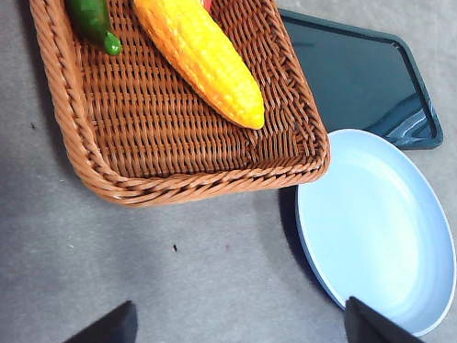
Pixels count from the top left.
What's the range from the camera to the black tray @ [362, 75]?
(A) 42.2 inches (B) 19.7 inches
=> (B) 19.7 inches
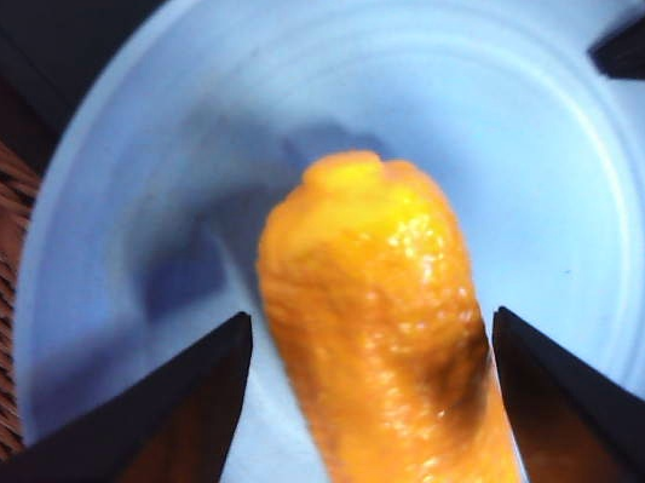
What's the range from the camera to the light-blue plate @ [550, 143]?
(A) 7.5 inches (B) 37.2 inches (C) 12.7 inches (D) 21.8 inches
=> (A) 7.5 inches
